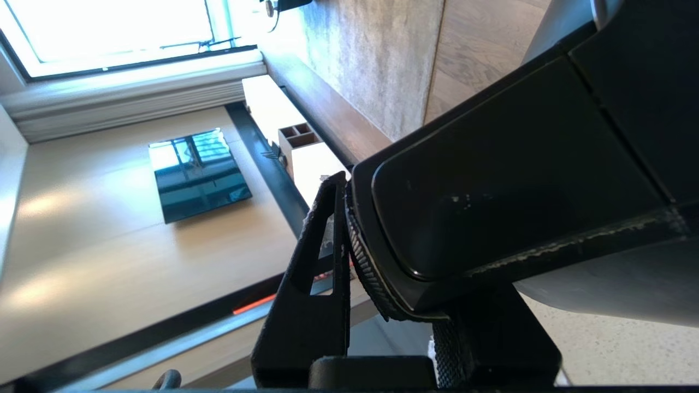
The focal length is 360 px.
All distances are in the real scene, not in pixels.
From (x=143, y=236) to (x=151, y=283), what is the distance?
1.664ft

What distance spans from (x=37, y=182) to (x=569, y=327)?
4368mm

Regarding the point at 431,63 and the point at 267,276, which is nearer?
the point at 431,63

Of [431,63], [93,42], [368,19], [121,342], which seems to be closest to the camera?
[431,63]

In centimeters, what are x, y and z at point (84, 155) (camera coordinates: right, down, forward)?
(-276.7, -42.8, 362.4)

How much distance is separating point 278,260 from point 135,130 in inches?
98.73

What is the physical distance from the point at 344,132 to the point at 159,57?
2773mm

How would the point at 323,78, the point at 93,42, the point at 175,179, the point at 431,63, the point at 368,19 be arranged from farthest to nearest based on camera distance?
1. the point at 93,42
2. the point at 175,179
3. the point at 323,78
4. the point at 368,19
5. the point at 431,63

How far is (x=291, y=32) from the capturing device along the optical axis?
3.184 meters

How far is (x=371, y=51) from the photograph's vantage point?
6.997ft

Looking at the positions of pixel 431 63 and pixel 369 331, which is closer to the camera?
pixel 431 63

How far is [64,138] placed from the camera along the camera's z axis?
3773 mm

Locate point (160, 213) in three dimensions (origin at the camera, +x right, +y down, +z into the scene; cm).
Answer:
(-168.4, 15.5, 310.7)

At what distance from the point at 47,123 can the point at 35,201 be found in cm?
101.4

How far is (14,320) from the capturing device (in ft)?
7.783

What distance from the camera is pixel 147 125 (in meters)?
4.030

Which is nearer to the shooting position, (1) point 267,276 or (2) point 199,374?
(2) point 199,374

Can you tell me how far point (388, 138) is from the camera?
230.0cm

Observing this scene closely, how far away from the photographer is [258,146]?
3.900 meters

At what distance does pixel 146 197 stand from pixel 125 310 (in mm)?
1166

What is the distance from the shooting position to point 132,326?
7.802 ft

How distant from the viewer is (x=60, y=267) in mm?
2671

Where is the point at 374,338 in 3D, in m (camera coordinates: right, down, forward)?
(0.197, 1.044, 2.547)
